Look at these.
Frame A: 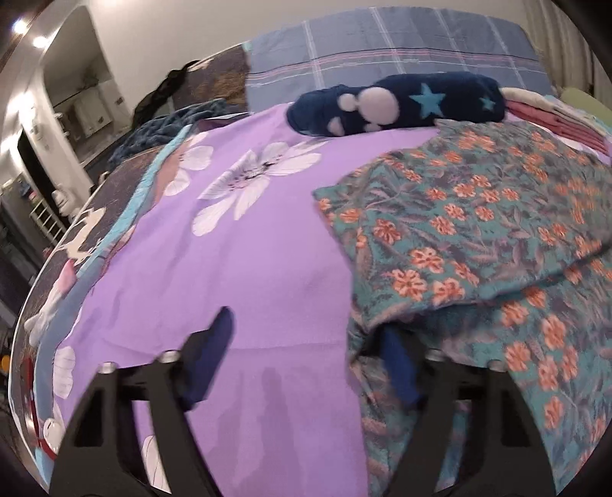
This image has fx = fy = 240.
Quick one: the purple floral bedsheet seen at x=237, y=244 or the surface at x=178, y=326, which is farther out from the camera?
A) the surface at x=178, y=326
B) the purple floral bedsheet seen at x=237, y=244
B) the purple floral bedsheet seen at x=237, y=244
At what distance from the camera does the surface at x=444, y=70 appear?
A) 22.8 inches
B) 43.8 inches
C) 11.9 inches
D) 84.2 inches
A) 22.8 inches
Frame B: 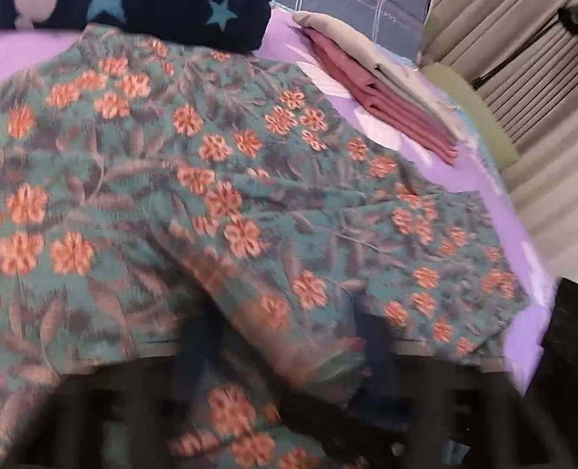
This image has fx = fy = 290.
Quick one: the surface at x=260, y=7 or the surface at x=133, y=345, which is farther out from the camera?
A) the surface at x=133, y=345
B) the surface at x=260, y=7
B) the surface at x=260, y=7
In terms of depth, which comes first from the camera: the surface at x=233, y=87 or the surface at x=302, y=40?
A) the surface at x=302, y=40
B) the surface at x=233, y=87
B) the surface at x=233, y=87
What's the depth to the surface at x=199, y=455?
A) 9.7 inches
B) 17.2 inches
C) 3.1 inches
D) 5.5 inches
C) 3.1 inches
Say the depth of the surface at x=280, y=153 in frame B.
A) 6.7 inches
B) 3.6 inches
A) 6.7 inches
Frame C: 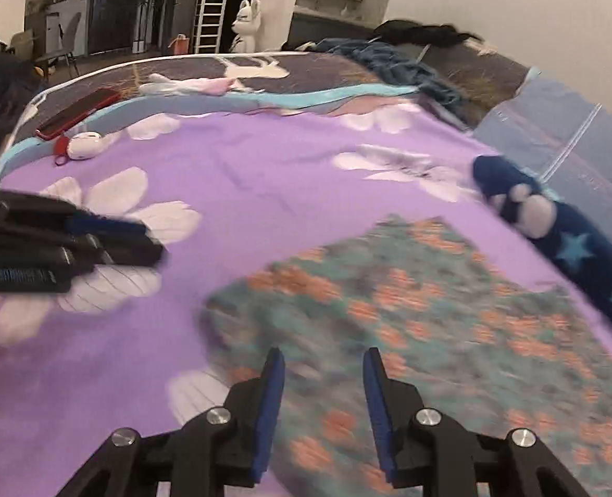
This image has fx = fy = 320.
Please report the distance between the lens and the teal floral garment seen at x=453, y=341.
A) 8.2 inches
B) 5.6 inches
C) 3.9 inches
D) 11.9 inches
A) 8.2 inches
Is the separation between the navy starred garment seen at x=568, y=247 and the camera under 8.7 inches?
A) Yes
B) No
B) No
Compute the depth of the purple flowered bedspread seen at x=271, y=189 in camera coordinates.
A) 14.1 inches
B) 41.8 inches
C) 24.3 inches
A) 14.1 inches
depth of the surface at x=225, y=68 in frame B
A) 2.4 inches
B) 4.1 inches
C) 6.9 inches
C) 6.9 inches
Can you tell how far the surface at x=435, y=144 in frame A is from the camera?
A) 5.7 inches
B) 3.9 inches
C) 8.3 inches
C) 8.3 inches
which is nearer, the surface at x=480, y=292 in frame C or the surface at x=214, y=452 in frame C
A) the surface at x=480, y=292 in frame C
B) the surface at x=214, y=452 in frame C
B) the surface at x=214, y=452 in frame C
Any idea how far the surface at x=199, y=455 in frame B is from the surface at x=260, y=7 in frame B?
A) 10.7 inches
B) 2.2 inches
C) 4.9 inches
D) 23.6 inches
A) 10.7 inches
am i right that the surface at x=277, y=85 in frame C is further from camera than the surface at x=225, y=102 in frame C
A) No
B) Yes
B) Yes
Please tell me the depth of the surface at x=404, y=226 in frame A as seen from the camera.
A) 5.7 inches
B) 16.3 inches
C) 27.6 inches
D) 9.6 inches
A) 5.7 inches
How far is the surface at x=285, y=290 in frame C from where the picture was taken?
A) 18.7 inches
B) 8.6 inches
B) 8.6 inches
